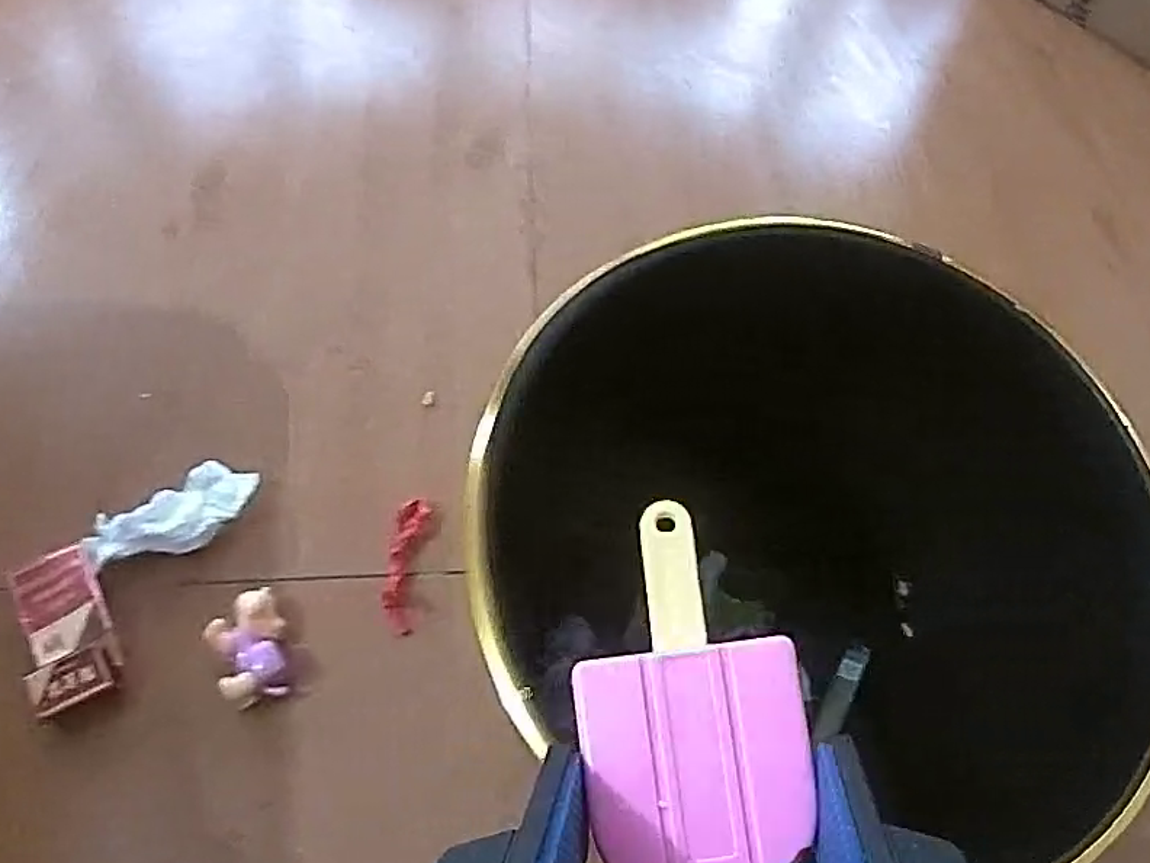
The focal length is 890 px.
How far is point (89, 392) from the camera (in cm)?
48.2
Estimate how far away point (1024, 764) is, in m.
0.34
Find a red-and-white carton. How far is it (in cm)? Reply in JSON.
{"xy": [66, 632], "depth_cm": 40.9}
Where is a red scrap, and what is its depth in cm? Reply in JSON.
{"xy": [401, 551], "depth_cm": 48.6}
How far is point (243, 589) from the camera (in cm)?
46.0
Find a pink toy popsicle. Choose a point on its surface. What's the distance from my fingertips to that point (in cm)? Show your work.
Where the fingertips would meet: at (690, 778), depth ≈ 13.1 cm
Pink toy popsicle: at (694, 782), depth ≈ 11.7 cm
Ahead = object depth - fingertip depth = 11.7 - 13.1 = -1.4 cm
Right of the fingertips ≈ 0.1 cm
Down from the fingertips ≈ -0.3 cm
Total distance = sqrt(ahead^2 + right^2 + down^2) = sqrt((-1.4)^2 + 0.1^2 + (-0.3)^2) = 1.4 cm
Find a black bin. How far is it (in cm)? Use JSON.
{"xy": [977, 416], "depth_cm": 35.5}
